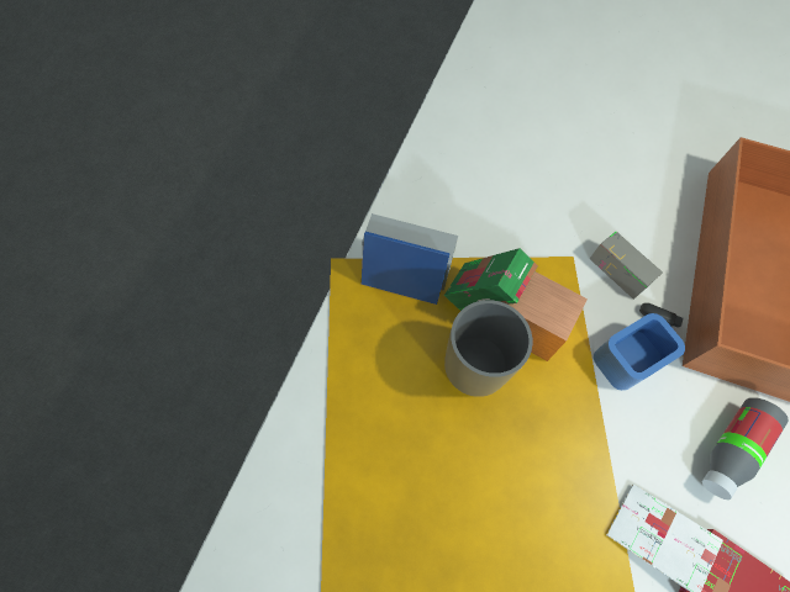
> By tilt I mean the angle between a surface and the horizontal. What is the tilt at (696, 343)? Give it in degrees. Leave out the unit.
90
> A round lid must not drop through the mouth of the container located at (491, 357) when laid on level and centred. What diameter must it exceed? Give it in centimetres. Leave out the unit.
7.8
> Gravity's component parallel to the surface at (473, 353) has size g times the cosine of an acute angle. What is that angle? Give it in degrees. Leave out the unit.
90
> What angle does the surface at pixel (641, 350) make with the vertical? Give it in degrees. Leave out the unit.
90
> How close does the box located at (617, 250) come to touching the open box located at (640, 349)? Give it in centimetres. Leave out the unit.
4.0
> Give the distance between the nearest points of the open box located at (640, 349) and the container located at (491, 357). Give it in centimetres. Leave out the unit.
10.4
